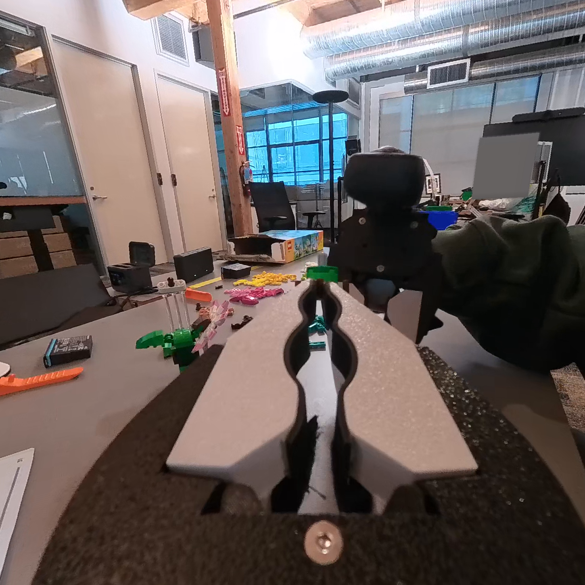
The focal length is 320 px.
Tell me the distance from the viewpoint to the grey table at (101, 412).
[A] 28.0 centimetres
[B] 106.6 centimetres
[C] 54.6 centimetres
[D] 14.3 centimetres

A

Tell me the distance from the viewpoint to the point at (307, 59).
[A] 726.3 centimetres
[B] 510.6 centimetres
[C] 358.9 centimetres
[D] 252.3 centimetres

B

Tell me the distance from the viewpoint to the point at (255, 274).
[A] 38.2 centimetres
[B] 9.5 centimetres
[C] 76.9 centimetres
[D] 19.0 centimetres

C

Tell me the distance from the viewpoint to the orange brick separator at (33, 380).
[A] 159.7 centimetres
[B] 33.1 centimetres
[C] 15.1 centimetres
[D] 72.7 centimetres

B

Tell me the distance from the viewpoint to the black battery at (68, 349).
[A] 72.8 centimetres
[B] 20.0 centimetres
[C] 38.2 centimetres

C

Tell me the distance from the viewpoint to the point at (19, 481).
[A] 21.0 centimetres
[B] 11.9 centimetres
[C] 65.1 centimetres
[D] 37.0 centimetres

A

